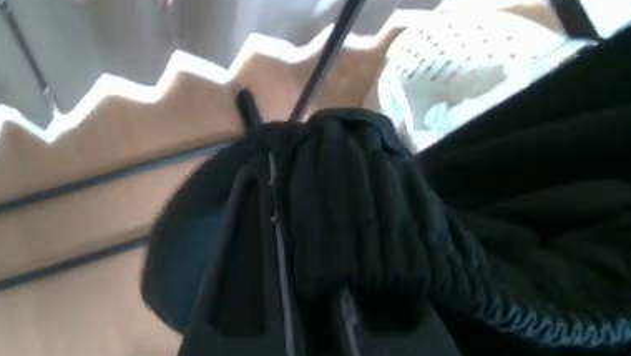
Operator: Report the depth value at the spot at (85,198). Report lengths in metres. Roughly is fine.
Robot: approx. 1.15 metres
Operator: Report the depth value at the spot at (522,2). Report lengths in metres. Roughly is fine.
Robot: approx. 1.65 metres
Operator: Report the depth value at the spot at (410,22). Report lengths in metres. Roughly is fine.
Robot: approx. 1.52 metres
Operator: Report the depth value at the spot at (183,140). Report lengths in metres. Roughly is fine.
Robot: approx. 1.25 metres
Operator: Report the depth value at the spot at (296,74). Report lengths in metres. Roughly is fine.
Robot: approx. 1.39 metres
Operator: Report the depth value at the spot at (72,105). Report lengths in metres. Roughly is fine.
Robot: approx. 1.17 metres
